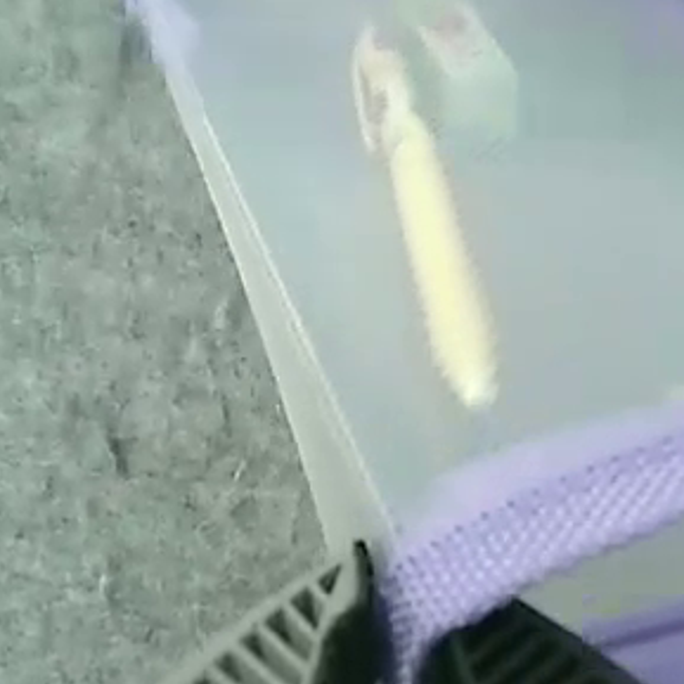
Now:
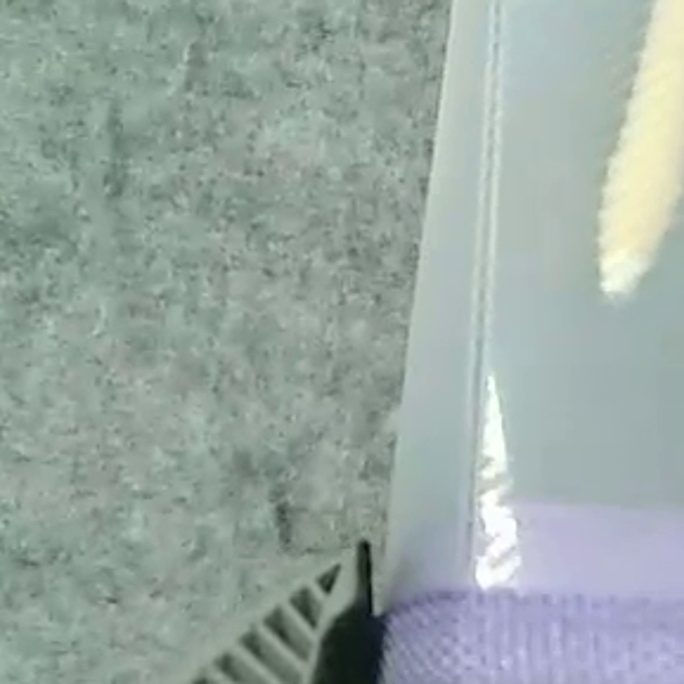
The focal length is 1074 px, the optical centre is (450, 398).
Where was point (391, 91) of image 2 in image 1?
[130, 96]
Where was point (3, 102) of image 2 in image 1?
out of view
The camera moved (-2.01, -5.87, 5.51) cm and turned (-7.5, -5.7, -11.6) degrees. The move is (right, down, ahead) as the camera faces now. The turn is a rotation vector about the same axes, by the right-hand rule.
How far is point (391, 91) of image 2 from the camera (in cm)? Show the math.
Match in image 1: (130, 96)
Lens distortion: small
With the camera's turn undone = (130, 96) rotated by (7.5, 5.7, 11.6) degrees = (313, -103)
Shift in y = -103 − 91 = -194 px
Pixels from centre = -103 − 398 = -501 px
Depth = (focal length × move down − pixels from centre × move ahead) ÷ shift = (1074 × (-5.87) − (-501) × 5.51) ÷ (-194) = (-6304.38 − (-2760.51)) ÷ (-194) = -3543.87 ÷ (-194) = 18.3 cm
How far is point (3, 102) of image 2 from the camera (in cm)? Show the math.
Match in image 1: out of view, so can't triangulate
Depth ≈ 18.0 cm
